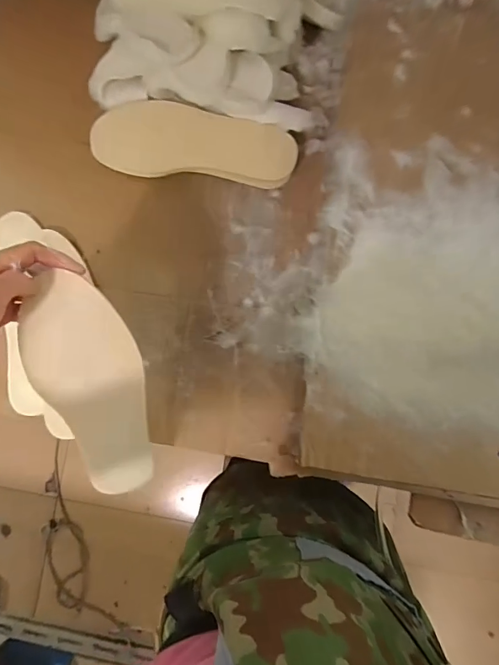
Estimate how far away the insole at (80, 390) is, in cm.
39.9
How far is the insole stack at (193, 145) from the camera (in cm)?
52.6
